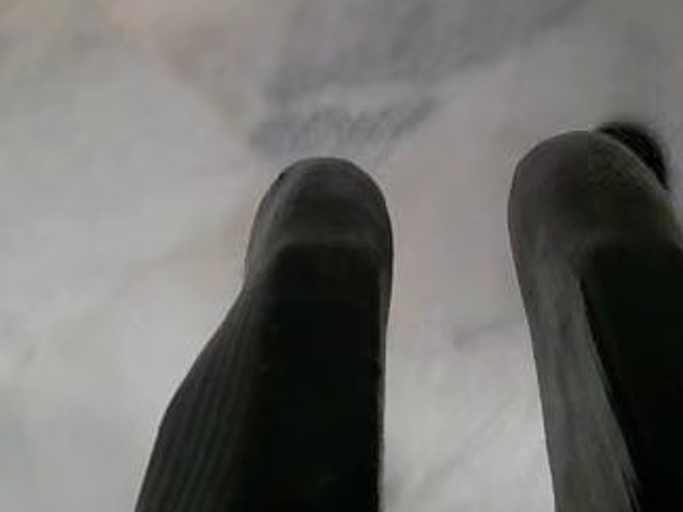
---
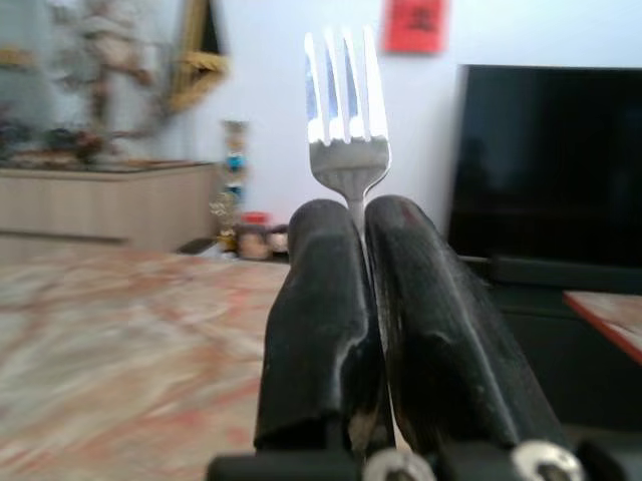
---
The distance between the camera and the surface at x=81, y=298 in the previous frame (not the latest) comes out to 69.1 cm.
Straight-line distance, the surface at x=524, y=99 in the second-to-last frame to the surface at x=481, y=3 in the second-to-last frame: 7.7 cm.
